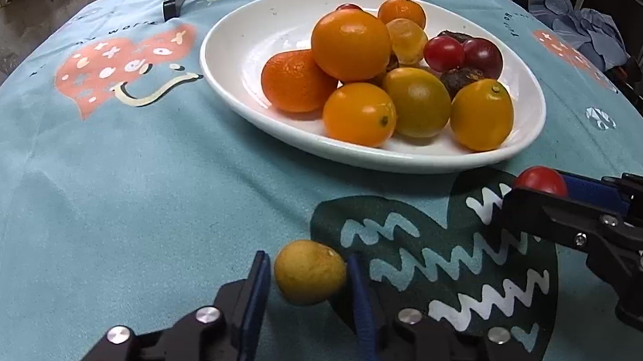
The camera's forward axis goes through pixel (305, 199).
Query: If the camera's axes are x right, y up, z backward, what are the coordinates of the small yellow kumquat relative to the camera, in m?
Result: [0.001, -0.032, -0.104]
